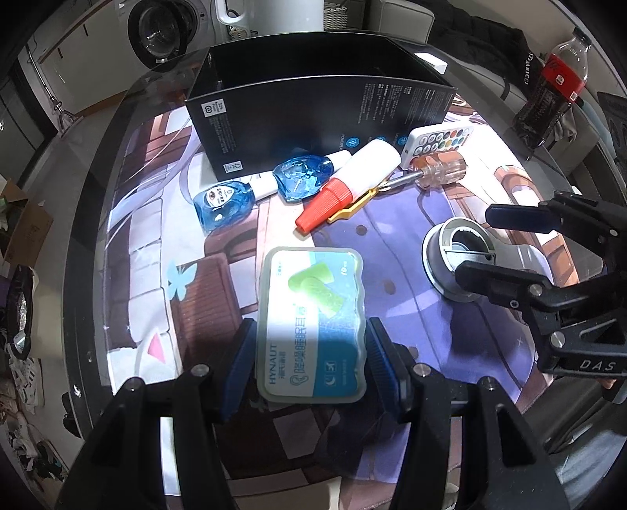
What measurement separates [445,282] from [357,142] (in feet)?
0.368

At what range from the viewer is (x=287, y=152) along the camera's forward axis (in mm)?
153

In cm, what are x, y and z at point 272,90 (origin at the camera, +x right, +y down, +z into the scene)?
(-2.2, -9.2, 10.5)

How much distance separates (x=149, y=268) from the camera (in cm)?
13.8

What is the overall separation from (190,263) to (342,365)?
10.9 centimetres

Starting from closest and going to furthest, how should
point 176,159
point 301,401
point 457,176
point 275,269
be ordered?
1. point 301,401
2. point 275,269
3. point 457,176
4. point 176,159

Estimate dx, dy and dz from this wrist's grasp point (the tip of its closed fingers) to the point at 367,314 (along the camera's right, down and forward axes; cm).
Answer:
(3.2, -0.5, 0.1)

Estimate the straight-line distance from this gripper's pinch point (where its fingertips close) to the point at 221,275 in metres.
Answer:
0.060

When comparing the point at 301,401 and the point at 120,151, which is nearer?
the point at 301,401

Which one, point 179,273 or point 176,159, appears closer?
point 179,273

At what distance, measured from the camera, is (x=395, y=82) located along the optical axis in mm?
110

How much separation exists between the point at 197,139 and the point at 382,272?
194 millimetres

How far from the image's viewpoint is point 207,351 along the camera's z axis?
0.397 ft

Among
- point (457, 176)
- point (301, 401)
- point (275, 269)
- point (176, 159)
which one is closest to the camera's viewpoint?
point (301, 401)

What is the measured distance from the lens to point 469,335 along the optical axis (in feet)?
0.414

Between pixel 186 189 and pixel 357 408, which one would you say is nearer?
pixel 357 408

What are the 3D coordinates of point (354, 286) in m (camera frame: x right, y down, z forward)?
(0.021, 0.013, 0.118)

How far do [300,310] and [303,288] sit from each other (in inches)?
0.45

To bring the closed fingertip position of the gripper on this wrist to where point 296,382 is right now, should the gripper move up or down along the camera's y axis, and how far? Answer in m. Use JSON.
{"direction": "down", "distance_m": 0.021}

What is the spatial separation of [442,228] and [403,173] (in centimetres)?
6.4

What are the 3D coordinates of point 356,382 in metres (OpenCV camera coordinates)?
(0.021, 0.057, 0.102)

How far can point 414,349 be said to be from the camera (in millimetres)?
124

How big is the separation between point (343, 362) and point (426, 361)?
56mm

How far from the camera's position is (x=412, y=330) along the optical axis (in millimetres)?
128

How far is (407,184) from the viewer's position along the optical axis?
0.167 meters

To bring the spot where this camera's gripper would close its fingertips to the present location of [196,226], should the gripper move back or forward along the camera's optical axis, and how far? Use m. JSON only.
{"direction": "forward", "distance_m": 0.019}

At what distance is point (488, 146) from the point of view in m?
0.198
